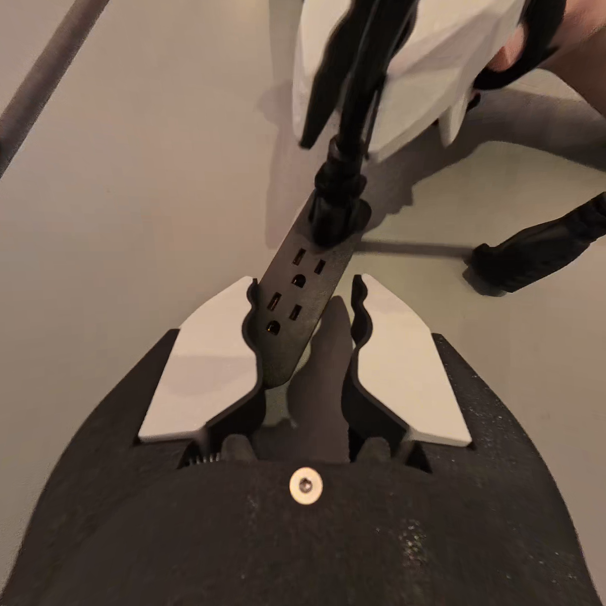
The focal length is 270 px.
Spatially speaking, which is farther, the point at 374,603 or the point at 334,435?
the point at 334,435

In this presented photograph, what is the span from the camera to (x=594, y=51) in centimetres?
14.8

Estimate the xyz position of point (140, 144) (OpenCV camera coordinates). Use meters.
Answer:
(-0.113, -0.110, 0.188)

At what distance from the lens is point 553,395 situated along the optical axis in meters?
0.163

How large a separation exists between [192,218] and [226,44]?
15.2 cm

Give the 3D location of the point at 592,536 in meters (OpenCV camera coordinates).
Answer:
(0.159, 0.128, 0.148)

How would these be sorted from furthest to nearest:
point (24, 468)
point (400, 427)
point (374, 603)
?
1. point (24, 468)
2. point (400, 427)
3. point (374, 603)

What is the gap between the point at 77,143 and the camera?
18.6 cm

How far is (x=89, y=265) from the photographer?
16.9 cm

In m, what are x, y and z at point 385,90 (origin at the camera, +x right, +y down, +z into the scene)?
(0.025, -0.063, 0.078)

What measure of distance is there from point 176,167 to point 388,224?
15.1 cm

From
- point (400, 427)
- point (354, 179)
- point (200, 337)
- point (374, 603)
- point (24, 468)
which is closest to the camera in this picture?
point (374, 603)

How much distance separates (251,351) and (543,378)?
187 millimetres

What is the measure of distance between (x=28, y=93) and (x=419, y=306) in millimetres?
310

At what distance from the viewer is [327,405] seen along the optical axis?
158mm

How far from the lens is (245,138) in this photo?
192 mm

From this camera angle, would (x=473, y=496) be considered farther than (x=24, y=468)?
No

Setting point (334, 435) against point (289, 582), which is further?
point (334, 435)

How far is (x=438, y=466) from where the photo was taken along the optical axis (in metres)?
0.057

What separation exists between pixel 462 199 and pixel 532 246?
6.2 cm

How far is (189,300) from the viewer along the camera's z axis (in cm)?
16.7

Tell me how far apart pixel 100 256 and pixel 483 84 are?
8.94 inches

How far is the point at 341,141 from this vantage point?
0.098 metres
